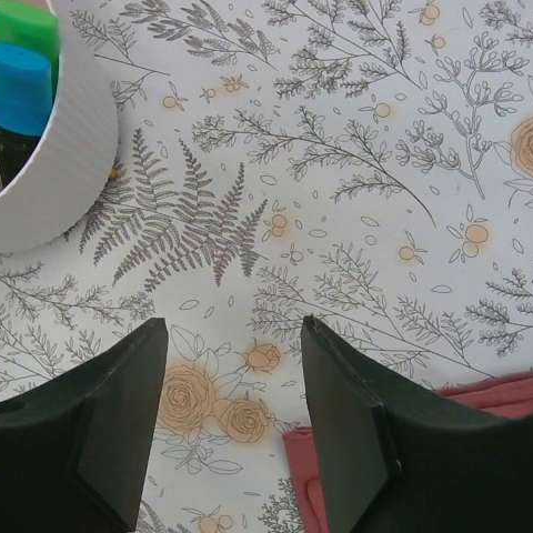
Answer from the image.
**The green-ended highlighter seen at (22, 24): left or right of the hand? Tell me briefly.**
My answer: left.

**In this wrist-cam shot, is the blue-ended highlighter seen at (18, 72) on the left or the right side of the fingers? Tell me briefly.**
For the blue-ended highlighter seen at (18, 72), it's left.

**how far ahead of the gripper tips is the green-ended highlighter seen at (22, 24) along its axis
Tell me briefly.**
About 10.3 cm, forward only.

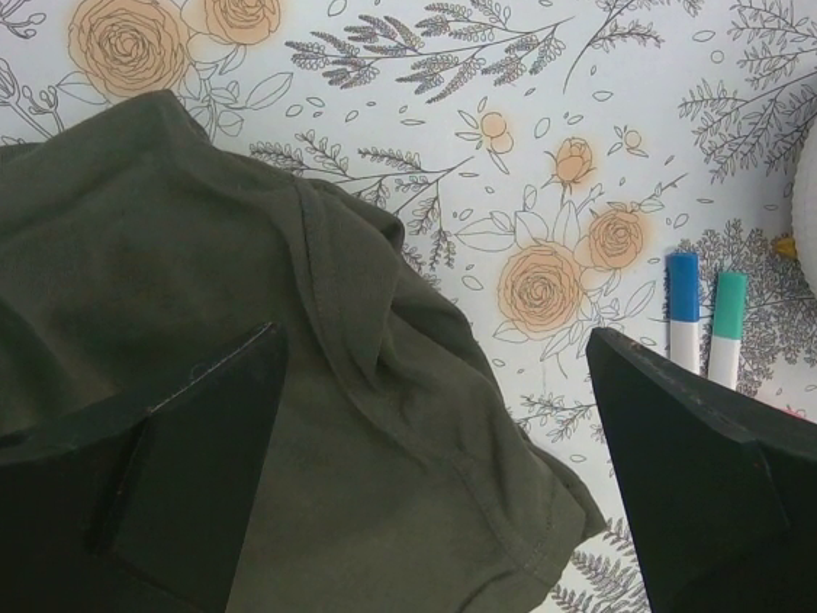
**The olive cloth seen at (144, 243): left or right of the hand? Tell me briefly.**
My answer: left.

**how far ahead of the gripper tips is the olive cloth along its axis
Tell me briefly.**
About 4.0 cm, forward only.

